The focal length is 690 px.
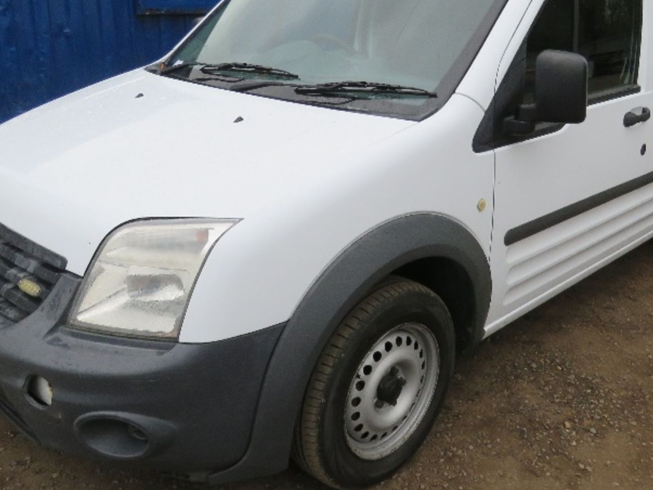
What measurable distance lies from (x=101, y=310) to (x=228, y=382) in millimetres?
377

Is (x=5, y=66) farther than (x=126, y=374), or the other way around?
(x=5, y=66)

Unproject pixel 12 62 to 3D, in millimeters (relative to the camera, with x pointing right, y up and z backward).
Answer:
(-2633, 1542, -5964)

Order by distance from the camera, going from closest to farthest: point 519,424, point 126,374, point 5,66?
point 126,374 < point 519,424 < point 5,66

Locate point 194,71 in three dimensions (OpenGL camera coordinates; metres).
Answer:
(-0.54, 0.71, -2.84)

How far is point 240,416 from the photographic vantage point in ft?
6.28

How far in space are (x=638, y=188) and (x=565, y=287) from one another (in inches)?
25.9

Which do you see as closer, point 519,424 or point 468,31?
point 468,31

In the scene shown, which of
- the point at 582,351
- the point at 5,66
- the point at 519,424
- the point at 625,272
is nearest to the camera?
the point at 519,424

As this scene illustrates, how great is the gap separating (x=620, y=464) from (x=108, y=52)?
563 cm

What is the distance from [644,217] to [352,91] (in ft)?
6.25

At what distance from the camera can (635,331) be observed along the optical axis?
11.4ft

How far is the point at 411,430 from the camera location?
251 centimetres

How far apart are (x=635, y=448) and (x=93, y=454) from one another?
194 centimetres

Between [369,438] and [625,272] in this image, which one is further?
[625,272]

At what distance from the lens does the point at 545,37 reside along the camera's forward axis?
8.05 ft

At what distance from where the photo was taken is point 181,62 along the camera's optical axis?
3000 millimetres

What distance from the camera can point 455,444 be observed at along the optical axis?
2.66 meters

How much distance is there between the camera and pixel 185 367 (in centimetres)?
178

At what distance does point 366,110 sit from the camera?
222cm

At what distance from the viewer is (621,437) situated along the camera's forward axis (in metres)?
2.69

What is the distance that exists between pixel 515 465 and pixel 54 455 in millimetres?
1667

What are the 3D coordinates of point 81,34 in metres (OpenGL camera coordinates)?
(-2.18, 1.89, -6.26)
